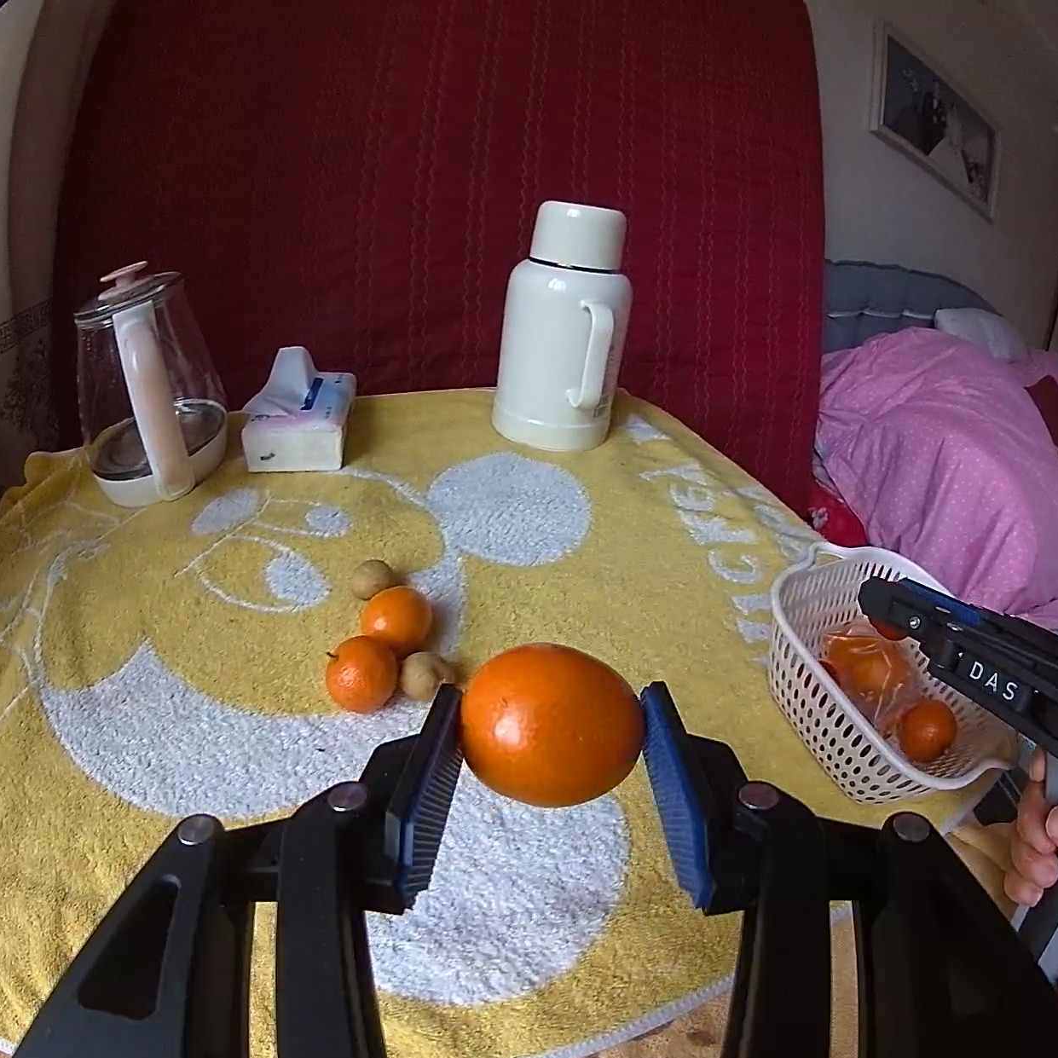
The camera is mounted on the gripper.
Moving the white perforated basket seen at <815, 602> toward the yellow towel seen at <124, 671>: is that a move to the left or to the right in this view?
Left

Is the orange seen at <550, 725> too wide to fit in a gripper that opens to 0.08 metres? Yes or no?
No

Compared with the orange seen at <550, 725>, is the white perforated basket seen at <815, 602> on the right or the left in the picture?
Right

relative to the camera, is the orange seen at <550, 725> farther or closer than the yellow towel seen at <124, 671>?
Closer

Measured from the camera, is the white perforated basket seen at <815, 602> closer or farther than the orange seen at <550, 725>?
Farther

